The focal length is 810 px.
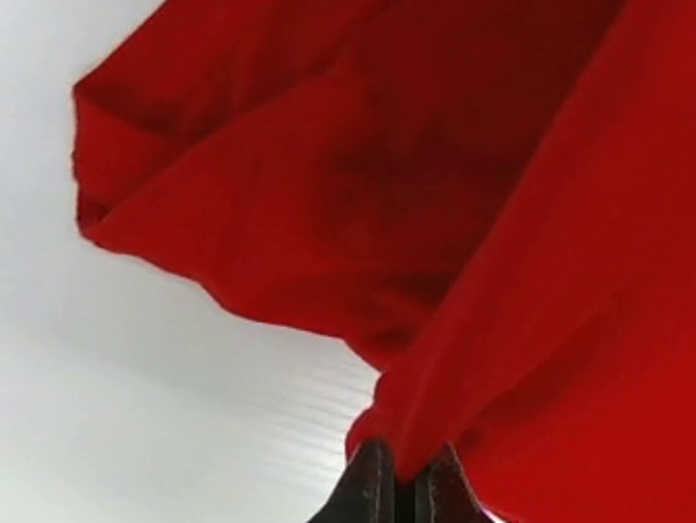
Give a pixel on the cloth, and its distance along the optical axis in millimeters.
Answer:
(622, 232), 213 millimeters

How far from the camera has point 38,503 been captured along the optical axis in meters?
0.27

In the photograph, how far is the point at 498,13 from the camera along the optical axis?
0.21m

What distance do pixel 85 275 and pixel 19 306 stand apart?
2.5 centimetres

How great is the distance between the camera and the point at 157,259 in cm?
23.8

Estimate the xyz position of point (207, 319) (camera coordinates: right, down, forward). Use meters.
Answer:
(-0.043, 0.018, 0.252)

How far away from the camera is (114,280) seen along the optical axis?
0.826 ft

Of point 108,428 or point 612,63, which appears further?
point 108,428

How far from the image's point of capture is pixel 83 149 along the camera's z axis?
23.4cm

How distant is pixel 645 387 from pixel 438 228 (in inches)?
3.07

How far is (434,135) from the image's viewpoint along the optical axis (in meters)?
0.22

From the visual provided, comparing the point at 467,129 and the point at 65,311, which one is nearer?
the point at 467,129

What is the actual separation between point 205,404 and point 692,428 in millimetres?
152

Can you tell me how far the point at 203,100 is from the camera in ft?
0.74

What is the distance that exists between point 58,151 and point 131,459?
0.10 meters

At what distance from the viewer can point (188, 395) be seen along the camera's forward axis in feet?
0.85

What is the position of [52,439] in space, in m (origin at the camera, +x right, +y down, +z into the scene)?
(-0.097, 0.059, 0.267)

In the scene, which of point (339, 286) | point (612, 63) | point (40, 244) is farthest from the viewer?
point (40, 244)
